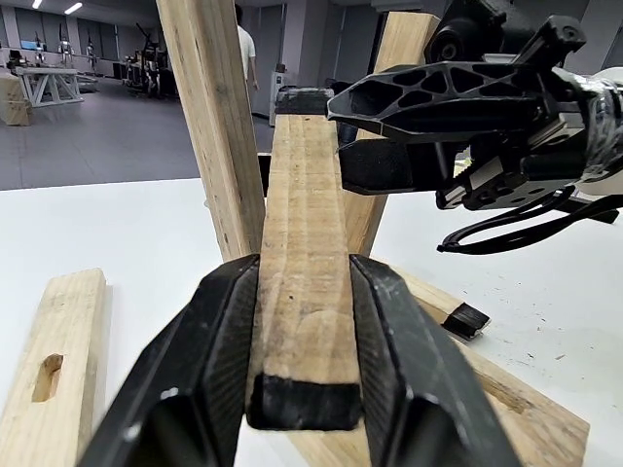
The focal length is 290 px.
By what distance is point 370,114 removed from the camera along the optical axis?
12.3 centimetres

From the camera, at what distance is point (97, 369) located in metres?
0.192

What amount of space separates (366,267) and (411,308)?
0.83 inches

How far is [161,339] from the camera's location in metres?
0.062

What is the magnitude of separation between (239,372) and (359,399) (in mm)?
29

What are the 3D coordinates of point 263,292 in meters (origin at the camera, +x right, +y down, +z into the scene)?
(-0.015, 0.013, 0.087)

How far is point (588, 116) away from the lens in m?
0.126

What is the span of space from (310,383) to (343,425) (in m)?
0.012

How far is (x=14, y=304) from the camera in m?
0.225

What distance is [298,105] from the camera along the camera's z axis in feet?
0.511

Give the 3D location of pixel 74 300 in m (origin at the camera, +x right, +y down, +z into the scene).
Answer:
(-0.169, 0.036, 0.209)

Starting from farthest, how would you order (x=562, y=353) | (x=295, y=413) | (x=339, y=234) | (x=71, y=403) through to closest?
(x=562, y=353) > (x=71, y=403) > (x=339, y=234) > (x=295, y=413)

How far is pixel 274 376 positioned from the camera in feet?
0.235

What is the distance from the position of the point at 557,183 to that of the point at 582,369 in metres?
0.235

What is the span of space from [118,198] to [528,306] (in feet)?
1.819

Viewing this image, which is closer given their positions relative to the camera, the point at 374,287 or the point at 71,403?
the point at 374,287

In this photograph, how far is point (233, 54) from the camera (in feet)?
0.362

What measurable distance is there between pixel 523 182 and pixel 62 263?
36.4cm

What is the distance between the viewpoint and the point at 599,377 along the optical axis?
10.32 inches

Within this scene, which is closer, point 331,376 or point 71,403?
point 331,376

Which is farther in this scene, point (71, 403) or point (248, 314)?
point (71, 403)

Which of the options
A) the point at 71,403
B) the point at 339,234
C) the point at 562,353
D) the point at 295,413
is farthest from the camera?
the point at 562,353

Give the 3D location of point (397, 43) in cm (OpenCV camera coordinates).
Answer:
(5.0, -12.3, 17.6)
